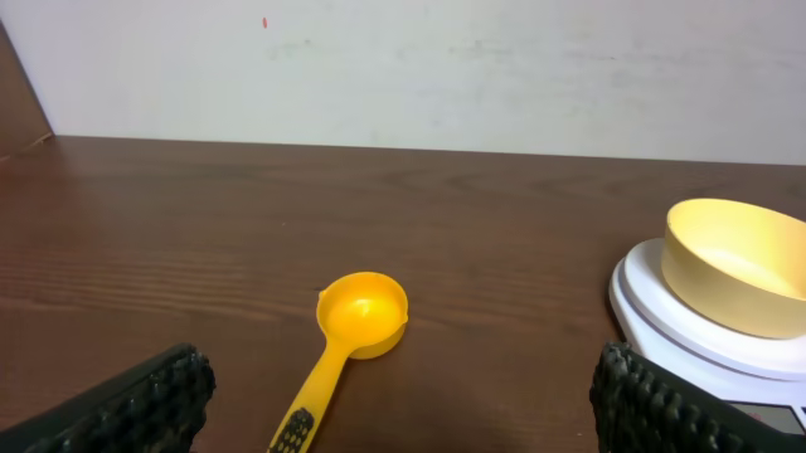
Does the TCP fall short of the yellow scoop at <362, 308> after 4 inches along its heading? Yes.
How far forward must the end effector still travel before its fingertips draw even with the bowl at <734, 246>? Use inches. 8.3
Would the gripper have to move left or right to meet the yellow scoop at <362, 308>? left
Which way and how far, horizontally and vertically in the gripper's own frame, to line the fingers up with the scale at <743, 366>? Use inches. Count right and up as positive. 8.5, -4.7
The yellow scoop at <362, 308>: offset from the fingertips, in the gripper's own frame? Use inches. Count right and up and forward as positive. -1.3, -4.7, 7.1
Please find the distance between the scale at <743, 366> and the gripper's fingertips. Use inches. 10.8
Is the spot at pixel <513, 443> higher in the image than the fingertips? No.
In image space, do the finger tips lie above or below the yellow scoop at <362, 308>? Below.
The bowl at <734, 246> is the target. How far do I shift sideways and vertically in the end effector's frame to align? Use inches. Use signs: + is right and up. 10.2, -3.2
